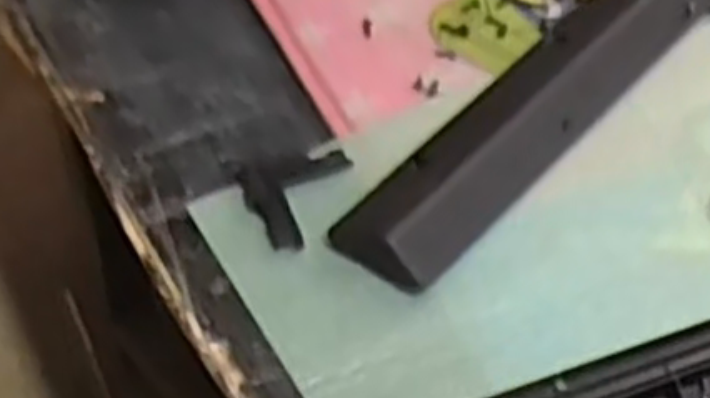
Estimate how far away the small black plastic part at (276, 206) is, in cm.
45.7
